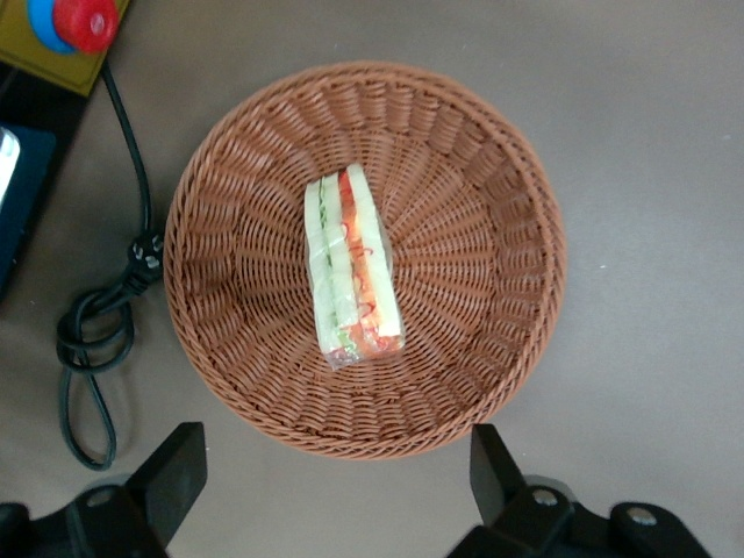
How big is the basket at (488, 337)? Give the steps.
Physical span ≈ 29.2 cm
Edge pixels: (164, 260), (565, 260)
Apparent span = 565 - 164 = 401 px
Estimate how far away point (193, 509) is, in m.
0.421
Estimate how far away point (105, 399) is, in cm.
40.5
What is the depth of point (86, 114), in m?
0.369
